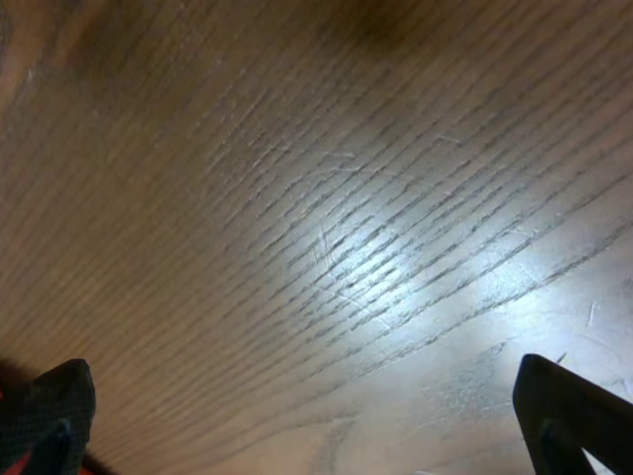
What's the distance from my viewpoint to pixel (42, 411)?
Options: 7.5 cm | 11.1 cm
7.5 cm
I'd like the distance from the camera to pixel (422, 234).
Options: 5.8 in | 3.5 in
5.8 in
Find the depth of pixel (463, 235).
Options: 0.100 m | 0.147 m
0.147 m
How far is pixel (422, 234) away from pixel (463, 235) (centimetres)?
1.4 cm
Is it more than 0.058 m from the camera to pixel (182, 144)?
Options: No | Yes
Yes
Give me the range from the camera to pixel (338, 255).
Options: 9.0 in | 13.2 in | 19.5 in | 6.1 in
6.1 in
